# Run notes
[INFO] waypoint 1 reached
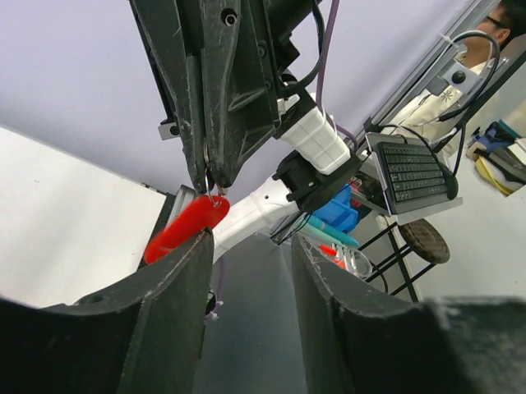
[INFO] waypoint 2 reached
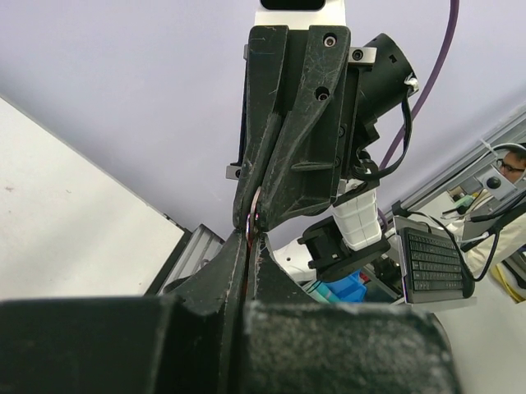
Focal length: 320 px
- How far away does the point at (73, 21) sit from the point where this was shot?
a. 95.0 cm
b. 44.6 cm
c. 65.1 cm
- c.
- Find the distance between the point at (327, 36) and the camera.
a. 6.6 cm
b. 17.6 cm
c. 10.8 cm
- b.
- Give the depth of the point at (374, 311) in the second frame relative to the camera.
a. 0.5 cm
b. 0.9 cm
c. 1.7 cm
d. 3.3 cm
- d.
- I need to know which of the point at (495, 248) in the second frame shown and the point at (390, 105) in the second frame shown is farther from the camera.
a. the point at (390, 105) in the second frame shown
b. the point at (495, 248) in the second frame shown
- b.
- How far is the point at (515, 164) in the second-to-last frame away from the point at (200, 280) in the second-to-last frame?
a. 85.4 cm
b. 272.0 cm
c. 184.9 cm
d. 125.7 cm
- b.
